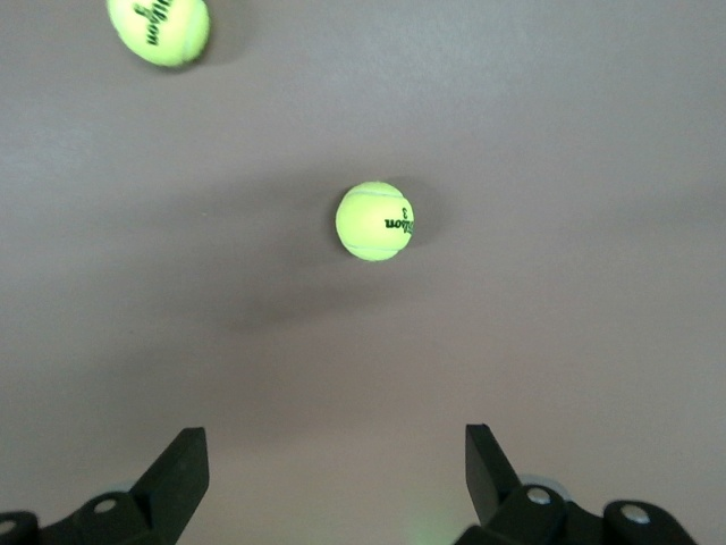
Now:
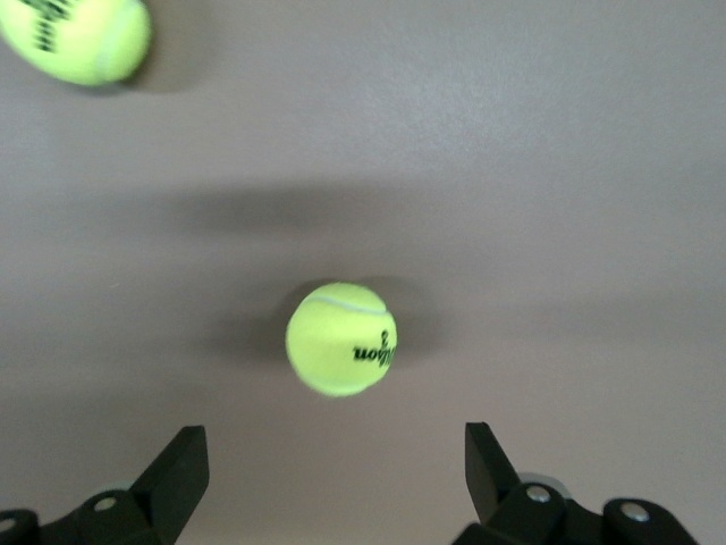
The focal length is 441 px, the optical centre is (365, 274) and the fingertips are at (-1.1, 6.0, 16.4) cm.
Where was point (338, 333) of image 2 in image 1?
[372, 210]
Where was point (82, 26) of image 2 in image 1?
[174, 24]
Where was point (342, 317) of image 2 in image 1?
[373, 200]
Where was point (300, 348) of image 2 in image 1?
[346, 224]
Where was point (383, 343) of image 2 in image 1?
[404, 216]
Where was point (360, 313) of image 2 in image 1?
[385, 196]
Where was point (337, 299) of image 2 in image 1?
[368, 190]
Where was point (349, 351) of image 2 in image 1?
[382, 221]
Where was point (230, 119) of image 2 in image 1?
[272, 75]
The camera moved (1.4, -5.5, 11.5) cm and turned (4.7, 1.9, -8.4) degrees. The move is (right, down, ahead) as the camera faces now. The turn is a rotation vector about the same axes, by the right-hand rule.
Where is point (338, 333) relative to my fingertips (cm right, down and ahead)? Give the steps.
Same point in image 1: (372, 210)
Lens distortion: small
With the camera's turn undone = (372, 210) rotated by (-4.7, -1.9, 8.4) degrees = (364, 247)
Parallax in y = 247 - 333 = -86 px
Pixels from centre = 247 - 274 = -27 px
Depth = (focal length * move down - pixels from centre * move ahead) / parallax = (441 * (-5.5) - (-27) * 11.5) / (-86) = (-2425.5 - (-310.5)) / (-86) = -2115 / (-86) = 24.6 cm
Right of the camera = (x - centre x) * depth / focal length = (338 - 365) * 24.6 / 441 = -1.5 cm
Down from the camera = (y - centre y) * depth / focal length = (333 - 274) * 24.6 / 441 = 3.3 cm
Offset = (right, down, depth) - fingertips = (-1.5, 3.3, 24.6) - (-1.1, 6.0, 16.4) = (-0.4, -2.7, 8.2) cm
Between the fingers? no
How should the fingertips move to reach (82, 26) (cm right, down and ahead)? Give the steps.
Same point in image 1: (174, 24)
Lens distortion: small
With the camera's turn undone = (174, 24) rotated by (-4.7, -1.9, 8.4) degrees = (200, 42)
Parallax in x = 200 - 82 = 118 px
Pixels from centre = 200 - 365 = -165 px
Depth = (focal length * move right - pixels from centre * move ahead) / parallax = (441 * 1.4 - (-165) * 11.5) / 118 = (617.4 - (-1897.5)) / 118 = 2514.9 / 118 = 21.3 cm
Right of the camera ~ -13.8 cm
Down from the camera ~ -12.1 cm
Offset = (right, down, depth) - fingertips = (-13.8, -12.1, 21.3) - (-1.1, 6.0, 16.4) = (-12.7, -18.1, 4.9) cm
Between the fingers? no
